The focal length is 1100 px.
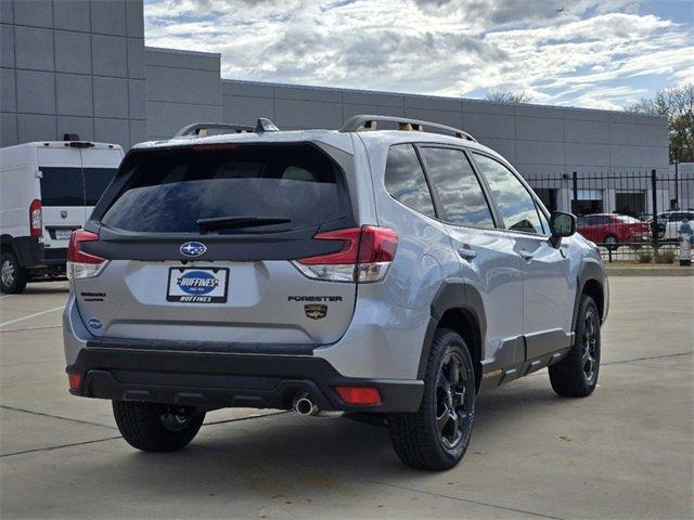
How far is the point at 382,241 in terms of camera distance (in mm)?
5262

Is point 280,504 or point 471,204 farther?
point 471,204

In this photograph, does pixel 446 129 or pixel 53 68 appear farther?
pixel 53 68

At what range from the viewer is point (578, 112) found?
208ft

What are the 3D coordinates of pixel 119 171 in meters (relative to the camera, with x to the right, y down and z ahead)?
(-1.23, -0.48, 5.96)

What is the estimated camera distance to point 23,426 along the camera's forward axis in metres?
7.24

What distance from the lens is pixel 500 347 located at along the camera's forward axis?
652 cm

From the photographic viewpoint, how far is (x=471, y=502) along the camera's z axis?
17.1 ft

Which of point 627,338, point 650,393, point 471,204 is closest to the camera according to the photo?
point 471,204

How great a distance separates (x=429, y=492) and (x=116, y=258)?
1980 mm

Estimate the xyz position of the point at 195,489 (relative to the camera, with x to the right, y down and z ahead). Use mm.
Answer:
(-768, 1164, 5578)

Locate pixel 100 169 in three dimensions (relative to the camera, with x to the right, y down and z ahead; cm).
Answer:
(-450, -165, 2005)

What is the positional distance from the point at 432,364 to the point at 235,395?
1022 mm

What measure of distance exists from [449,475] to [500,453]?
2.20 ft

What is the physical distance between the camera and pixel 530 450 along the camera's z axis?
6430 millimetres

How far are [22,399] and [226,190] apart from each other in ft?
11.8

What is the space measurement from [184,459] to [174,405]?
0.33 metres

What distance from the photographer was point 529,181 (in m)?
58.0

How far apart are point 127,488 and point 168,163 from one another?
171cm

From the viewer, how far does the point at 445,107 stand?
186 feet

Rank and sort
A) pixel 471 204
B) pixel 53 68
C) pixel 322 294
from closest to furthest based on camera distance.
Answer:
pixel 322 294 → pixel 471 204 → pixel 53 68

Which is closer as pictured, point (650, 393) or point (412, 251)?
point (412, 251)

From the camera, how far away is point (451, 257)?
5930mm
